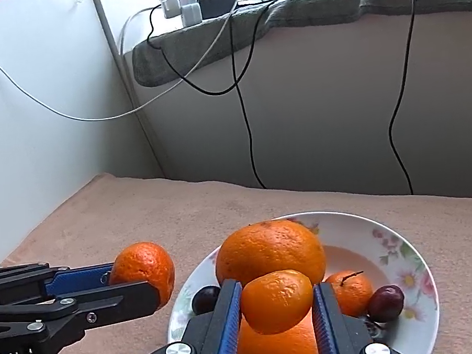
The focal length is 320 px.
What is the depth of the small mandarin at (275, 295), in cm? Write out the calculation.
Actual size: about 2.3 cm
Edge pixels: (267, 274), (288, 330)
Size in pixels = sqrt((288 - 267)^2 + (330 - 274)^2) = 60 px
Depth = focal length * actual size / size in pixels = 320 * 2.3 / 60 = 12.3 cm
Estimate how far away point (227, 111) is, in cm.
49.1
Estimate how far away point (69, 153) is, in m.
0.477
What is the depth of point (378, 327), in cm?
17.5
